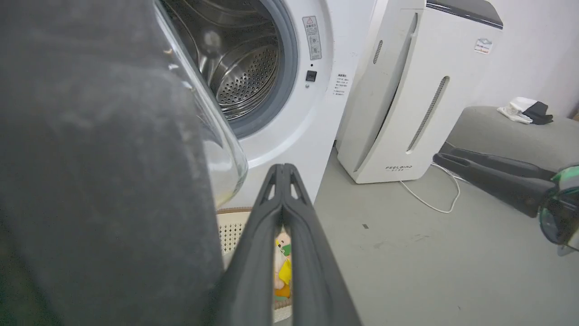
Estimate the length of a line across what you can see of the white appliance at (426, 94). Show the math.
Physical size ~ 39.8 cm
Endpoints: (365, 68), (462, 109)
Apparent size = sqrt((462 - 365)**2 + (109 - 68)**2) = 105 px
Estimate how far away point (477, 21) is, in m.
0.657
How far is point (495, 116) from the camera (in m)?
1.062
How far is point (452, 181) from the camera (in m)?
1.101
